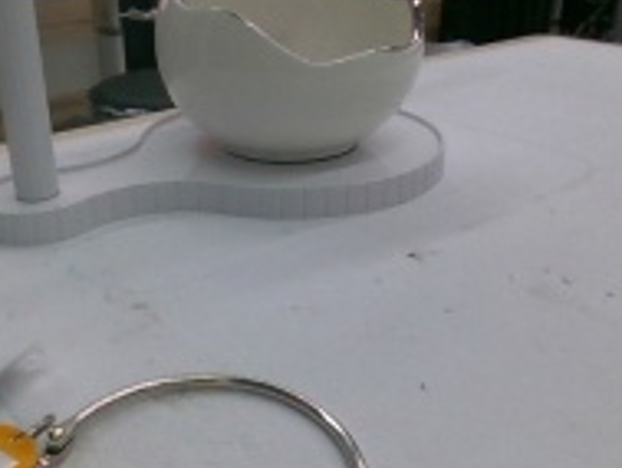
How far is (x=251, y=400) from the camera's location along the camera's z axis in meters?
0.212

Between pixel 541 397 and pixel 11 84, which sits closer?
pixel 541 397

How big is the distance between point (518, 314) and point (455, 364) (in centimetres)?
4.3

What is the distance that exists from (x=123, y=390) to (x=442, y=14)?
3.631m

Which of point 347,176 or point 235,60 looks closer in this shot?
point 235,60

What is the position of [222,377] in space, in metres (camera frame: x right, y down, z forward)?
(-0.028, 0.044, 0.219)

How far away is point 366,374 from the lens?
0.226 m

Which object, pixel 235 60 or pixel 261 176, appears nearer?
pixel 235 60

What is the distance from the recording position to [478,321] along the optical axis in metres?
0.257

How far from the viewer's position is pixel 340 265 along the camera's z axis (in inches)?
11.54

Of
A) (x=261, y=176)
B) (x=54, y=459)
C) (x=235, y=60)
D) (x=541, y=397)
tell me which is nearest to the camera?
(x=54, y=459)

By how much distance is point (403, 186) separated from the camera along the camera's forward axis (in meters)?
0.355

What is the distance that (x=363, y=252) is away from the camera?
306mm

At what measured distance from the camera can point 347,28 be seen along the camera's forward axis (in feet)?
1.332

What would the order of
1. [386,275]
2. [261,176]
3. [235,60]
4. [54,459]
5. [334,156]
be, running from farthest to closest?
[334,156]
[261,176]
[235,60]
[386,275]
[54,459]

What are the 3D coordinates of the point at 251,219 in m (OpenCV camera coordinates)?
(-0.029, -0.007, 0.335)

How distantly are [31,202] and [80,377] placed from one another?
0.407ft

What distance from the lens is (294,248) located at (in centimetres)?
30.7

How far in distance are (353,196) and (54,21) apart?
2.108 metres

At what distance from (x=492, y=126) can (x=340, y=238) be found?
207mm

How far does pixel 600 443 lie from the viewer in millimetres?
201

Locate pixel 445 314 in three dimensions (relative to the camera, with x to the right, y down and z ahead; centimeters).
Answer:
(4.8, 2.9, 26.1)

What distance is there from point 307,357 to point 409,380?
34 mm
